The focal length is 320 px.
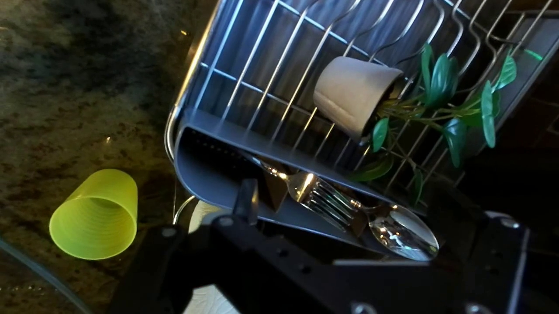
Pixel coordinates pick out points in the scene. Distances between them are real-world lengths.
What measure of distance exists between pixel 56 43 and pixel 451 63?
1.222 feet

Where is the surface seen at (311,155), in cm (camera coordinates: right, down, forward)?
(3.6, -0.4, 38.8)

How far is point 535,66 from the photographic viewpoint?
1.124 ft

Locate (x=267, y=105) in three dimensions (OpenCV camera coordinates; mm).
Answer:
(-16, -58, 351)

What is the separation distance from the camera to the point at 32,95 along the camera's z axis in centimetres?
33.0

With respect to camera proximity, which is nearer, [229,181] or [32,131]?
[229,181]

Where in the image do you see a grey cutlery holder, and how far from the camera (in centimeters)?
(218, 131), 25.9 centimeters

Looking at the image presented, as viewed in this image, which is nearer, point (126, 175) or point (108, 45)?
point (108, 45)

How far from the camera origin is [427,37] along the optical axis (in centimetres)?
36.7

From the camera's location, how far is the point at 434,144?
1.376 ft

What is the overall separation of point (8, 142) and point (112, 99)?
11.7 centimetres

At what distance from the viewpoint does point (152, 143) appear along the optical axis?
0.381m

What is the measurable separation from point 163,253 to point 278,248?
35mm

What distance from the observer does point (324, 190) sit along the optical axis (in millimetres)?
276

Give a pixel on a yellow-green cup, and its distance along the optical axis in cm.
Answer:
[98,213], 36.9 cm

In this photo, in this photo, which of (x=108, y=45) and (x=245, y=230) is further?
(x=108, y=45)

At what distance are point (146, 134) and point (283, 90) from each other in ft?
0.548

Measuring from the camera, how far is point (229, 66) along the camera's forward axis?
0.328m

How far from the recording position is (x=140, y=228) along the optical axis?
42.2 centimetres
